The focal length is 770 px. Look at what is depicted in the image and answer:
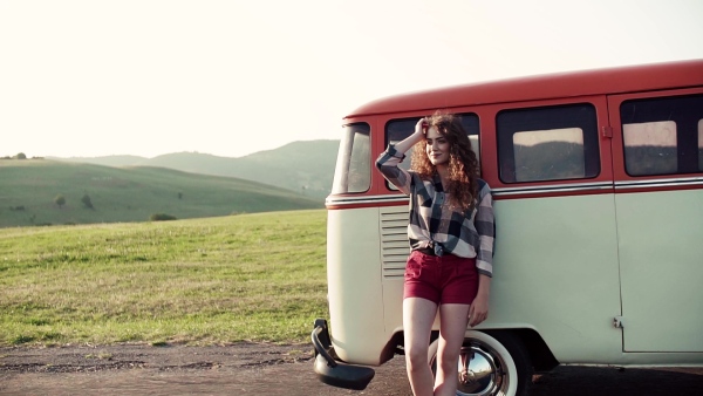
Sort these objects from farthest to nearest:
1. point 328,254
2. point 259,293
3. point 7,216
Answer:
point 7,216 → point 259,293 → point 328,254

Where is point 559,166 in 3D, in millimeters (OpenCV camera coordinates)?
(1592, -238, 5910)

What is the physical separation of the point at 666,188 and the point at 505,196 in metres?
1.16

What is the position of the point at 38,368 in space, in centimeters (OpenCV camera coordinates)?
(-366, 199, 902)

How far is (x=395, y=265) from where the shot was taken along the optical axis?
617 centimetres

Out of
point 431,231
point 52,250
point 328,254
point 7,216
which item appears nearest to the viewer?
point 431,231

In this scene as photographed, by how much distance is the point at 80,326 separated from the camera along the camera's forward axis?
12859 millimetres

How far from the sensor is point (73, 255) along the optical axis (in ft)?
77.5

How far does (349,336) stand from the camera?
631 cm

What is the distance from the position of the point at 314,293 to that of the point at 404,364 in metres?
7.37

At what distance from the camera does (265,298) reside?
15211 mm

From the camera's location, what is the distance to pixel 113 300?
15648mm

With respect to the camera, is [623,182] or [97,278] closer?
[623,182]

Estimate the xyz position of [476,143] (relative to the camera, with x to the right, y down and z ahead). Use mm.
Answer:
(977, -427, 6047)

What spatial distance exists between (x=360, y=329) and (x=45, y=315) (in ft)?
31.9

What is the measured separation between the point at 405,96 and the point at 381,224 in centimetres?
106

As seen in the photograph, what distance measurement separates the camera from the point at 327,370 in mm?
6125

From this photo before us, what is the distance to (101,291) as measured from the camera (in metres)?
17.2

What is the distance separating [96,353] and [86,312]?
4.87 metres

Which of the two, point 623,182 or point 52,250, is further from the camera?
point 52,250

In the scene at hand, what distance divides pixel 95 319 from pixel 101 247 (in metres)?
12.3

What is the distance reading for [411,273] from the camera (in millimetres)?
5520

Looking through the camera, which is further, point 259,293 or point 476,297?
point 259,293
